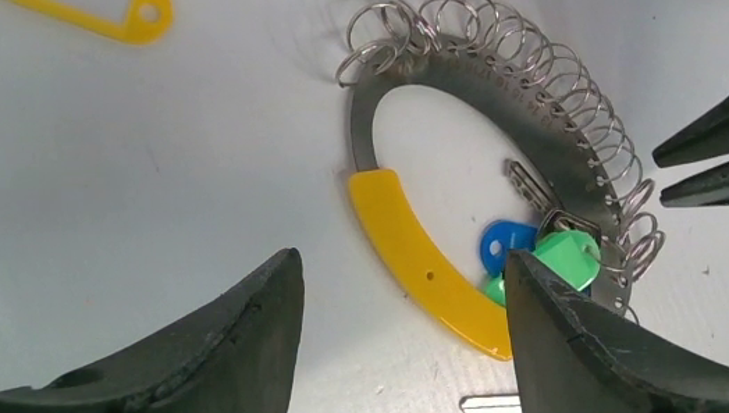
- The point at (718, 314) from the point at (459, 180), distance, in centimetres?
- 14 centimetres
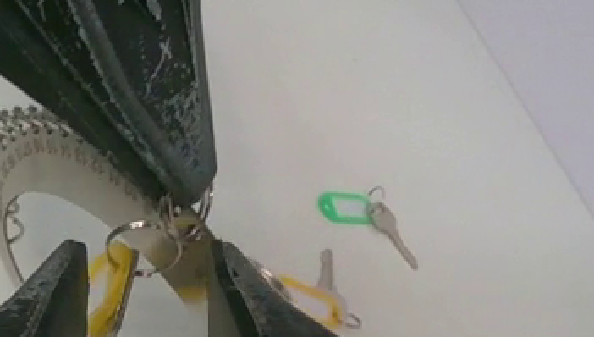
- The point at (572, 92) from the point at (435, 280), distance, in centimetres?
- 31 centimetres
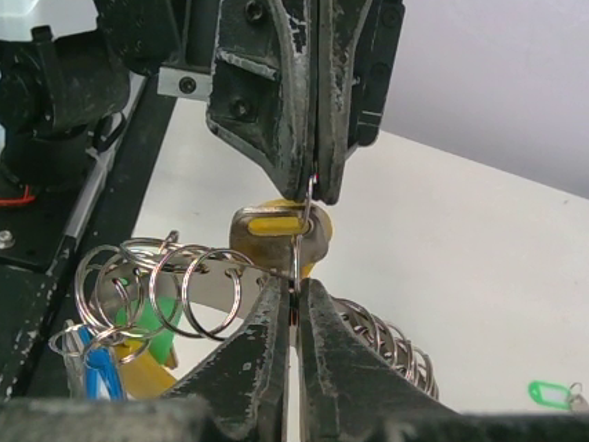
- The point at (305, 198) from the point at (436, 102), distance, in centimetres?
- 71 centimetres
